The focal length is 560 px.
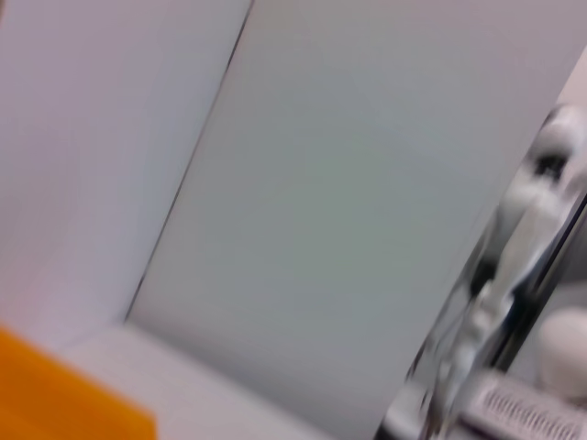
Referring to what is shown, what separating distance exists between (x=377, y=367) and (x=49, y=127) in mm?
533

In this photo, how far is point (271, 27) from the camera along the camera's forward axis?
0.704 meters

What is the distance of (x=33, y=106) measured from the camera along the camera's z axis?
42.4 cm

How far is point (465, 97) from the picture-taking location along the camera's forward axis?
68.3 centimetres

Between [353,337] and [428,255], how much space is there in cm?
15.6

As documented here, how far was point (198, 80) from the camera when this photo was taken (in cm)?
66.3

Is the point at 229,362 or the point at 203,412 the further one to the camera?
the point at 229,362

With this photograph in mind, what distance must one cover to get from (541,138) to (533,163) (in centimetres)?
9.1

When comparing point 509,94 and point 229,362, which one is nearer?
point 509,94

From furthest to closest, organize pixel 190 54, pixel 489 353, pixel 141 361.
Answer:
pixel 489 353
pixel 141 361
pixel 190 54

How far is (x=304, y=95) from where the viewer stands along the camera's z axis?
718mm

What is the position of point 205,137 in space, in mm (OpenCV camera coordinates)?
(-110, -116, 758)

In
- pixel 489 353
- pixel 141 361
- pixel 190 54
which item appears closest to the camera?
pixel 190 54

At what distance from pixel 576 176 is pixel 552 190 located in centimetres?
18.8

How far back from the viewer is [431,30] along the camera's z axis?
26.32 inches

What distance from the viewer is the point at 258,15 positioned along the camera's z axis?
0.703 metres

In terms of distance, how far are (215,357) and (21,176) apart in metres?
0.450

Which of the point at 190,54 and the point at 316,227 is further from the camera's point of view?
the point at 316,227

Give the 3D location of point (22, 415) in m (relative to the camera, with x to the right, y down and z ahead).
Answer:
(-0.214, 0.157, 0.457)

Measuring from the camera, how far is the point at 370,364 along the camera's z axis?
782 mm

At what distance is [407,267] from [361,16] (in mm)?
325

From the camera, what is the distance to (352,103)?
0.709 m

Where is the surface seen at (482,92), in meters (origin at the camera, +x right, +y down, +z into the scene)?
(0.236, -0.157, 0.678)
